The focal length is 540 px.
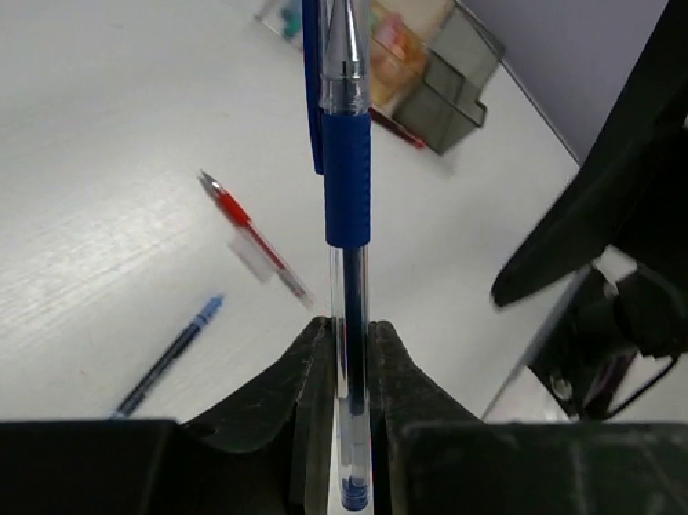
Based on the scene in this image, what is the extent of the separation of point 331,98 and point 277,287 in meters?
0.321

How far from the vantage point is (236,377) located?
0.381 meters

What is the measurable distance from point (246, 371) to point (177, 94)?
0.234m

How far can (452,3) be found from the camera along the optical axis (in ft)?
1.962

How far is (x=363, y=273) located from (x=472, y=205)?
0.478 meters

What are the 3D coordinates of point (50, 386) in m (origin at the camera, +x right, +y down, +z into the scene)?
(-0.173, 0.076, 0.324)

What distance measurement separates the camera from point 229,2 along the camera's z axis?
1.713 feet

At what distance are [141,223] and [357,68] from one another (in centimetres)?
31.7

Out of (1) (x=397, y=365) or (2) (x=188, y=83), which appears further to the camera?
(2) (x=188, y=83)

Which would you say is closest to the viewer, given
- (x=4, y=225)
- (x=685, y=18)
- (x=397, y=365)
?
(x=397, y=365)

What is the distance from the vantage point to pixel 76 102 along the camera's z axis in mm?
404

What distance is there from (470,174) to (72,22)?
1.325ft

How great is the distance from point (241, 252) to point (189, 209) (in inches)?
1.98

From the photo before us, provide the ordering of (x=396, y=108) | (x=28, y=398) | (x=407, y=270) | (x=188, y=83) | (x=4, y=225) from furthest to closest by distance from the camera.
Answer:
(x=396, y=108)
(x=407, y=270)
(x=188, y=83)
(x=4, y=225)
(x=28, y=398)

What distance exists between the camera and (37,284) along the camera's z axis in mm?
343

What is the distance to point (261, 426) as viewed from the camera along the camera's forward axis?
7.5cm

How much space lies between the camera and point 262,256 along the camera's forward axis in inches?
16.96

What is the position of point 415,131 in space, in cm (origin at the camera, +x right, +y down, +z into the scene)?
(7.6, -13.4, 57.3)

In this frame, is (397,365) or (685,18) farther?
(685,18)

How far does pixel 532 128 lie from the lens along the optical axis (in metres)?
0.712

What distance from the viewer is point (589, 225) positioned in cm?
15.7

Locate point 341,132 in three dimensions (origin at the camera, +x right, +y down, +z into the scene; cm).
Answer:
(0.0, -2.6, 11.5)

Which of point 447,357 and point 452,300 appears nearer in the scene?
point 447,357
